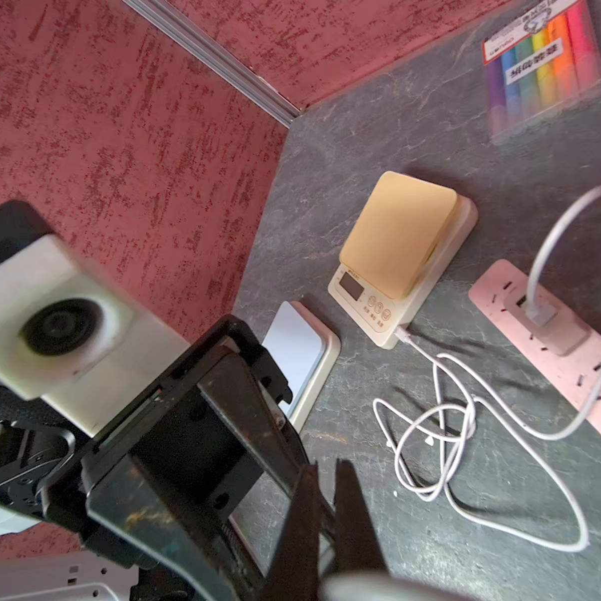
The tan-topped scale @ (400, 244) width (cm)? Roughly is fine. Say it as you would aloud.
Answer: Eighteen centimetres
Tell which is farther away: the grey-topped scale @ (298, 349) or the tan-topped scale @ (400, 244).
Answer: The grey-topped scale
